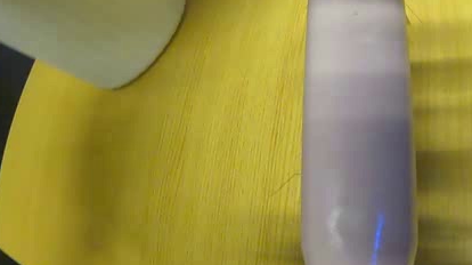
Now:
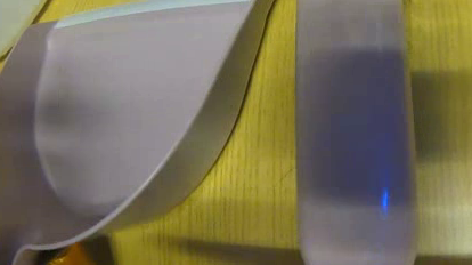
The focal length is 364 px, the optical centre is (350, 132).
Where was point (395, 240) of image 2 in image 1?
moved
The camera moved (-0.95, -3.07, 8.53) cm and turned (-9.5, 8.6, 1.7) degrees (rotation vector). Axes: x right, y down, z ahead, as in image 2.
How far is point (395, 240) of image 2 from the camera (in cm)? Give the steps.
Match in image 1: it moved, so can't triangulate
Estimated depth ≈ 8.6 cm
